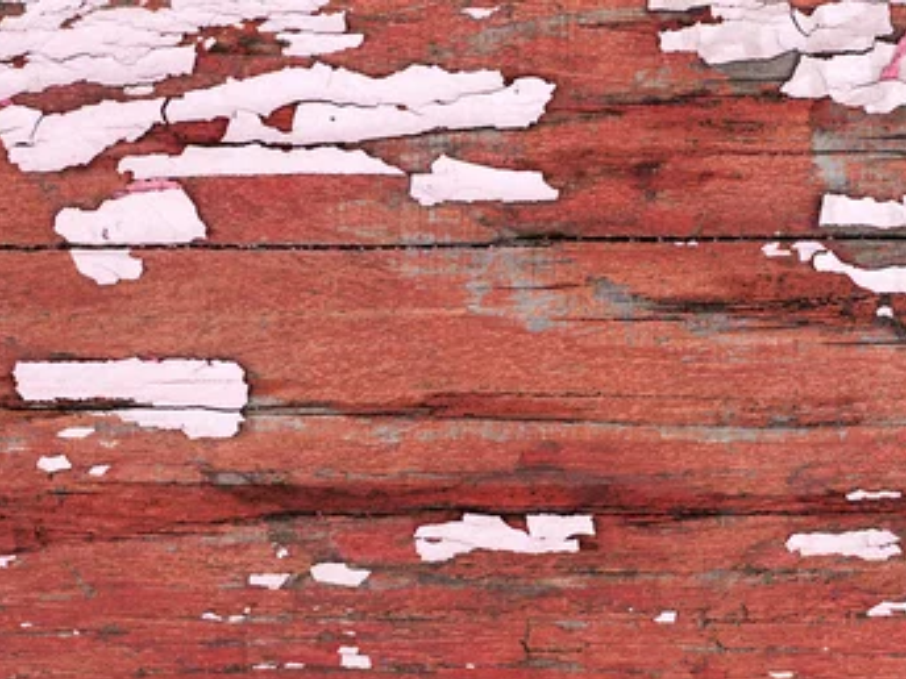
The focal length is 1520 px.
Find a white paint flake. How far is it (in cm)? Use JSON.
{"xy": [254, 161], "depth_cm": 30.3}
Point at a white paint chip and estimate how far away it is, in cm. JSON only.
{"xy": [146, 390], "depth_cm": 30.8}
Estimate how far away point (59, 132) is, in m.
0.30
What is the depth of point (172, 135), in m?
0.30
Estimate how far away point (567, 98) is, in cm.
30.0
